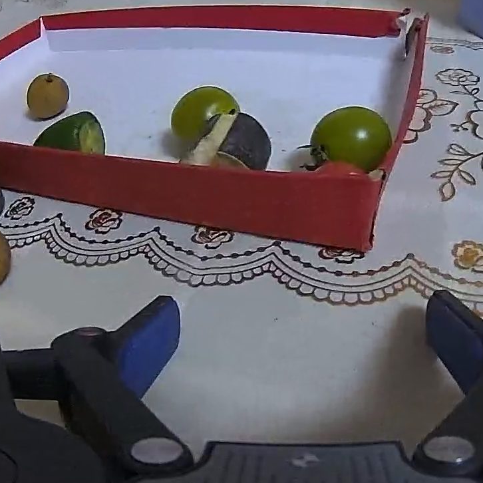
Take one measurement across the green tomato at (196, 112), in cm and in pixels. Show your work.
Actual size ≈ 3.3 cm
Edge pixels: (171, 131), (226, 91)
Size in the image = √((226 - 171)² + (131 - 91)²) = 68 px
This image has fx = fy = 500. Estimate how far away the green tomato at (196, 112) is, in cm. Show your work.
Distance = focal length · actual size / size in the image = 500 · 3.3 / 68 = 24.3 cm
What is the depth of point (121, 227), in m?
0.203
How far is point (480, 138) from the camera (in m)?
0.253
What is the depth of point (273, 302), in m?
0.170
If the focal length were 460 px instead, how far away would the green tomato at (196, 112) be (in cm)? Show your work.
Distance = focal length · actual size / size in the image = 460 · 3.3 / 68 = 22.3 cm
